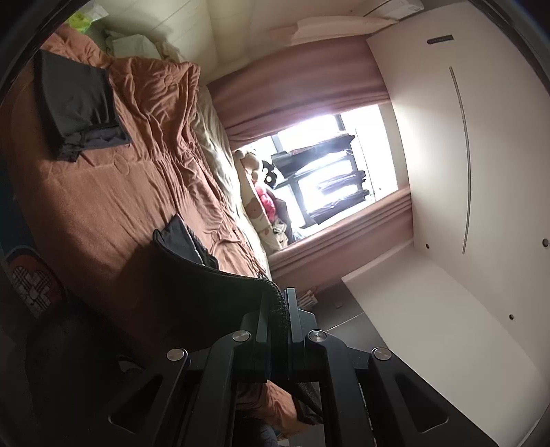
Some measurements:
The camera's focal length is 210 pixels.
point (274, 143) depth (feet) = 7
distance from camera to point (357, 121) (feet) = 7
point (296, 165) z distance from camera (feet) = 7
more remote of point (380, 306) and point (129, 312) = point (380, 306)
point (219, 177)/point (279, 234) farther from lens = point (279, 234)
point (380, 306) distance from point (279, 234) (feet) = 4
